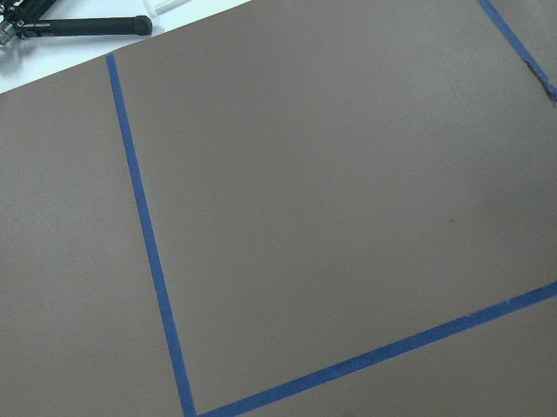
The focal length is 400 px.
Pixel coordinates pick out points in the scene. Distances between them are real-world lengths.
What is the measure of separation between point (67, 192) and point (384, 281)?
0.32 m

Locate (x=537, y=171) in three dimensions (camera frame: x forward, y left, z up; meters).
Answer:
(0.356, -0.228, 0.035)

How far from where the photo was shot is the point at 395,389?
0.31 metres

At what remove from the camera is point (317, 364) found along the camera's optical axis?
12.79 inches

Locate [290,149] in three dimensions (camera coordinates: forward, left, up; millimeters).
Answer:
(396, -11, 60)

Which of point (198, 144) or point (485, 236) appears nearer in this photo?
point (485, 236)

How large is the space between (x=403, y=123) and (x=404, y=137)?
15mm

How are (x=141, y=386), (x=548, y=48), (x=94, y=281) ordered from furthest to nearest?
(x=548, y=48), (x=94, y=281), (x=141, y=386)

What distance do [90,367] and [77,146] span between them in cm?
22.6

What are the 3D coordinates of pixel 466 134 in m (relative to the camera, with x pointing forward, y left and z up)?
(0.377, -0.175, 0.072)

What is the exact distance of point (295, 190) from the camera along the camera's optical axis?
380mm

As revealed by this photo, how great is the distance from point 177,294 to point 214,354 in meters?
0.06

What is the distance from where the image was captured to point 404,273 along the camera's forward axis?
1.119ft

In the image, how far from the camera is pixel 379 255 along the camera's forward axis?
349mm

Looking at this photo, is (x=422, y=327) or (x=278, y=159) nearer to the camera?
(x=422, y=327)

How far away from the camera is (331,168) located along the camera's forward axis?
15.09 inches

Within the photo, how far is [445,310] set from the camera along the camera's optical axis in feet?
1.07

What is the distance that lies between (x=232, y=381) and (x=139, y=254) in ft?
0.47

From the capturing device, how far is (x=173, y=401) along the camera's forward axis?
32.9 cm

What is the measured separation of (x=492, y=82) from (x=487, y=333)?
0.779 feet

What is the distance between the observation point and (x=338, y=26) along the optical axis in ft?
1.45

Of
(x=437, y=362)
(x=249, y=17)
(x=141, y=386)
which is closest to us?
(x=437, y=362)

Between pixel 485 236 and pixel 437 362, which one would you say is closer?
pixel 437 362
